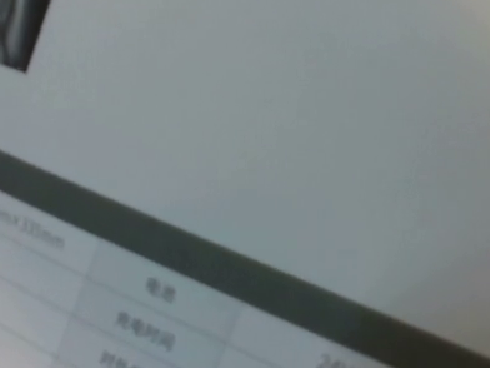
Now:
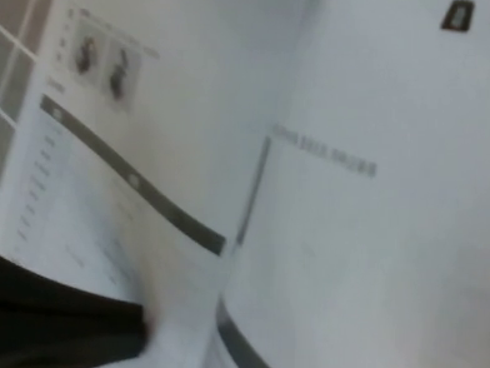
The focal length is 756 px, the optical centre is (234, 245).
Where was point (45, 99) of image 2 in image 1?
out of view
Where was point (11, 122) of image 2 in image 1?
out of view
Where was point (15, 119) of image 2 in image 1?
out of view
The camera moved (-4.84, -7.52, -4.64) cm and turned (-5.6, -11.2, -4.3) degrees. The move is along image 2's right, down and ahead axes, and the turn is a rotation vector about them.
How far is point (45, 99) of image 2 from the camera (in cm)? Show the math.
Same point in image 1: out of view, so can't triangulate
Estimated depth ≈ 41.5 cm
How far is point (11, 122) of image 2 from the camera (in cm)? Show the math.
Same point in image 1: out of view, so can't triangulate
Estimated depth ≈ 44.3 cm
